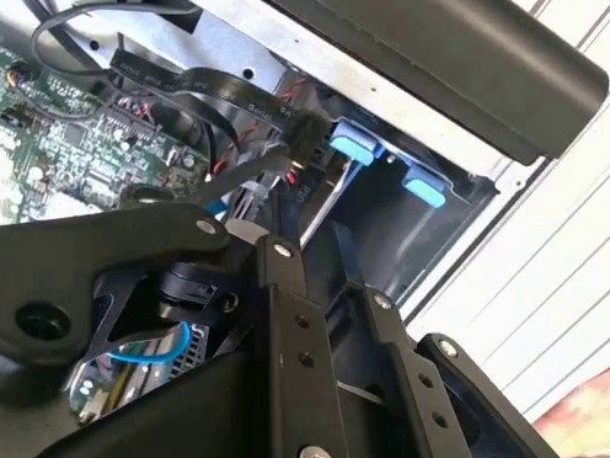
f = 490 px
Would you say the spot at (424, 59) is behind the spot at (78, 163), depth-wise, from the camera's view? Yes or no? No
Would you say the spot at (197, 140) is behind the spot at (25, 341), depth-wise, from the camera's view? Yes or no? Yes
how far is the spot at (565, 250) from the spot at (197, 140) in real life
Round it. About 11 inches
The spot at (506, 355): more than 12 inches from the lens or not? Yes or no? Yes
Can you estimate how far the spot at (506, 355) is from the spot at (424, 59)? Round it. About 14 inches
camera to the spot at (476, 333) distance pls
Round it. About 16 inches
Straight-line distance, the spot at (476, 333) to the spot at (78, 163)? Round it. About 13 inches
